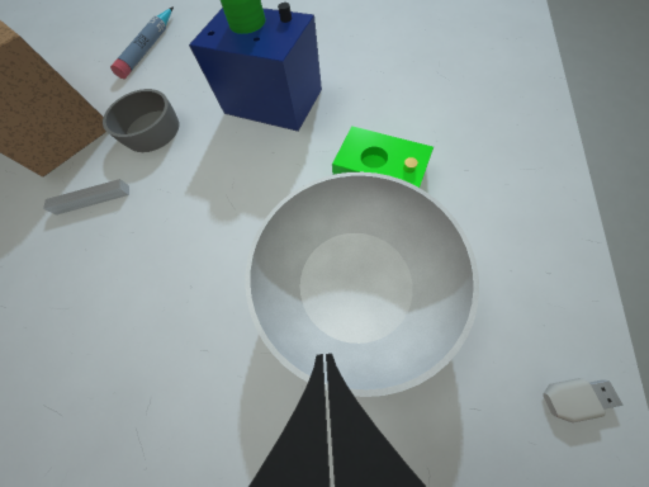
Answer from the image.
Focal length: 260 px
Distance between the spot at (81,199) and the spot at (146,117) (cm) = 10.6 centimeters
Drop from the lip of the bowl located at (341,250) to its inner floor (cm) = 4.1 centimeters
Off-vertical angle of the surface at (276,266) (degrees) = 32°
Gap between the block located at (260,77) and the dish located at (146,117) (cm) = 4.3 centimeters
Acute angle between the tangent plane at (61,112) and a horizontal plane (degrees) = 90°
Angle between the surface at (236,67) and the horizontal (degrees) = 90°
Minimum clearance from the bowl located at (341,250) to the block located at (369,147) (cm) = 1.7 centimeters
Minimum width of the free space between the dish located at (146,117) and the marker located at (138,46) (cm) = 6.8 centimeters
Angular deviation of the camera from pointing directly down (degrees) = 24°
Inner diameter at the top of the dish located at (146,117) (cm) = 5.5 centimeters
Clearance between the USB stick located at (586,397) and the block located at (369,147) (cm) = 13.6 centimeters
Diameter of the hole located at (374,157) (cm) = 2.1 centimeters
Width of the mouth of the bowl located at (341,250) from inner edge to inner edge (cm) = 11.9 centimeters
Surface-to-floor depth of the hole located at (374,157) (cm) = 0.9 centimeters
